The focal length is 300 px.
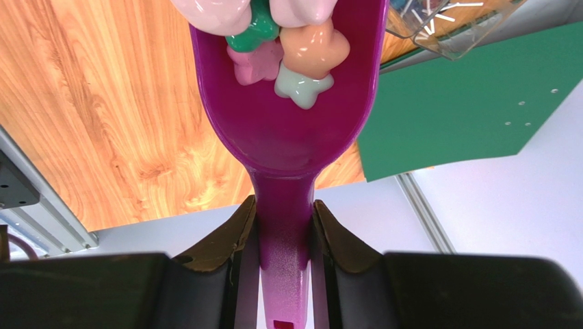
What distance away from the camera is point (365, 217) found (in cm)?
71.9

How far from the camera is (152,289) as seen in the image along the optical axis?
0.04m

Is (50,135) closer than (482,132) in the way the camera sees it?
Yes

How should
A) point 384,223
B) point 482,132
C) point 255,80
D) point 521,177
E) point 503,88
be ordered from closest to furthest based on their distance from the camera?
point 255,80, point 503,88, point 482,132, point 521,177, point 384,223

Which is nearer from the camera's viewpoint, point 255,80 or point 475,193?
point 255,80

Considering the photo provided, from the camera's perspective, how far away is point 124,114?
0.932 feet

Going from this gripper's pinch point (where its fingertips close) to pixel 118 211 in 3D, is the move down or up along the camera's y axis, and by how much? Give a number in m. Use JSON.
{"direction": "down", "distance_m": 0.056}

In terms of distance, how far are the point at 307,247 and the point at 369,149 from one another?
15.65 inches

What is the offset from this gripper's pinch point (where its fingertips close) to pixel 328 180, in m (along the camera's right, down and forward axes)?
(0.085, 0.019, 0.456)

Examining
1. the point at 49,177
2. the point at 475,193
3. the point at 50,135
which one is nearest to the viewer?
the point at 50,135

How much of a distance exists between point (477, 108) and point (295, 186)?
0.41m

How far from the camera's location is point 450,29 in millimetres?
327

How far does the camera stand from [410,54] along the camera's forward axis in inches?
13.12

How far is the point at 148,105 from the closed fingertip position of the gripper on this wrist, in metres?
0.20

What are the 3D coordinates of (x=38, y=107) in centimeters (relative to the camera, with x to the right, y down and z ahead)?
(-21.1, -4.7, 24.7)

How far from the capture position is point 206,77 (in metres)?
0.10

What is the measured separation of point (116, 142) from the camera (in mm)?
313

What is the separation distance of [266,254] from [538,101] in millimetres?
462

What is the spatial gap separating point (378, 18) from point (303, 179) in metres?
0.06

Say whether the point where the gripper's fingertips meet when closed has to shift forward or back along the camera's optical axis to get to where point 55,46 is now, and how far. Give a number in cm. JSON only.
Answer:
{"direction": "forward", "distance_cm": 6.0}

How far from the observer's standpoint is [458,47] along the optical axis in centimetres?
32.0

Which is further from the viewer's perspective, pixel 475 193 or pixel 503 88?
pixel 475 193

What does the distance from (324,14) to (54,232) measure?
0.52m

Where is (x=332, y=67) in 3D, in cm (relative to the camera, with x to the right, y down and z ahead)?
(1.4, -3.0, 9.2)

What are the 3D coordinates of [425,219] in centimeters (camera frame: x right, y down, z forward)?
(34.6, 14.3, 73.8)

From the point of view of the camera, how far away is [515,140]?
1.595 ft

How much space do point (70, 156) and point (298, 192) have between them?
31.1 cm
